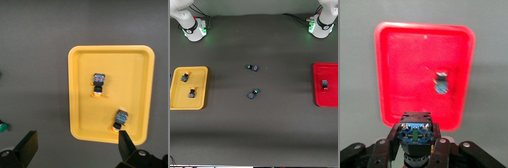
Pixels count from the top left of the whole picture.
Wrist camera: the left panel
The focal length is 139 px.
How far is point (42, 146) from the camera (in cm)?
59.0
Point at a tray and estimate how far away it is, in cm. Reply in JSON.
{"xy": [140, 64], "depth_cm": 44.1}
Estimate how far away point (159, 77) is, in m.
0.44
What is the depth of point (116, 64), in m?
0.46
